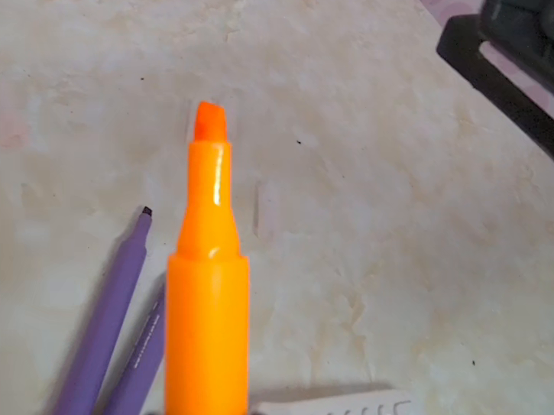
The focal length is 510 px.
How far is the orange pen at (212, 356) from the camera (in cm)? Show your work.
Physical span ≈ 1.4 cm
Endpoints: (165, 356), (247, 357)
Apparent span = sqrt((247 - 165)^2 + (357 - 356)^2) = 82 px
Depth = focal length * physical span / apparent span = 510 * 1.4 / 82 = 8.7 cm
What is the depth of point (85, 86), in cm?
32.9
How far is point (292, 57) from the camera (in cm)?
46.3
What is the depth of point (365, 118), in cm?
46.5
